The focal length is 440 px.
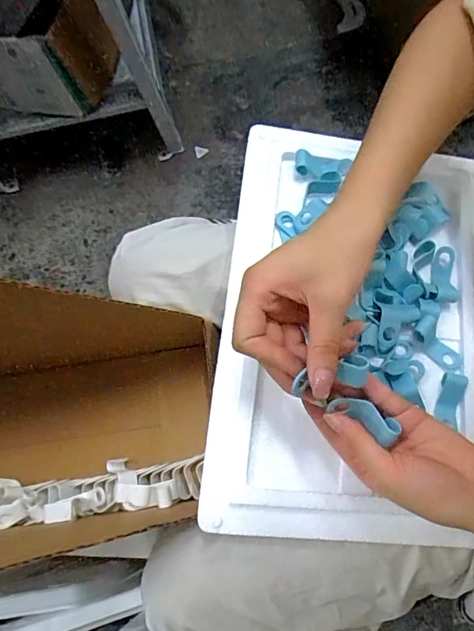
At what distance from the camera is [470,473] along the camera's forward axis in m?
0.228

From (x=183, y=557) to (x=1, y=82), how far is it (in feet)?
2.897

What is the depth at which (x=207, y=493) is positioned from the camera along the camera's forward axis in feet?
0.990

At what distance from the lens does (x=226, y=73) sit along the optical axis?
1023 millimetres

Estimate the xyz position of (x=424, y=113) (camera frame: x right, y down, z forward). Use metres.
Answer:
(0.129, -0.131, 0.291)

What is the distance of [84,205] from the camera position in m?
1.042

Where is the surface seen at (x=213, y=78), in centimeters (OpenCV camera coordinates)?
(-2.7, -47.3, 99.9)

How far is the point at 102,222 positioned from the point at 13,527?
712mm

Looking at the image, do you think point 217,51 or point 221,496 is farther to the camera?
point 217,51

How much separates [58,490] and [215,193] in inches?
28.45

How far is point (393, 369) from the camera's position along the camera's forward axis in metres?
0.318

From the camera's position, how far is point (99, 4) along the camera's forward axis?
81.7 centimetres

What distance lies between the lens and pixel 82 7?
811mm

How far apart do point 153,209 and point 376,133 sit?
78.9 centimetres

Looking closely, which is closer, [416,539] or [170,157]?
[416,539]

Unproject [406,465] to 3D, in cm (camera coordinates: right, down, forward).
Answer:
(10.5, 9.4, 24.4)

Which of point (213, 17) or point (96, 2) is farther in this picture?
point (213, 17)

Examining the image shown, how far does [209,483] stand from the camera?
305 mm

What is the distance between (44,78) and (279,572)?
0.907m

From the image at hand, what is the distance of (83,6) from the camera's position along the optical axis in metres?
0.808

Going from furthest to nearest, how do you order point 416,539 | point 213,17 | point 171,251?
1. point 213,17
2. point 171,251
3. point 416,539

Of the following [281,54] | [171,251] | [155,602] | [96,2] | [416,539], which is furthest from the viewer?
[281,54]

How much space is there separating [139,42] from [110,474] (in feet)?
2.578
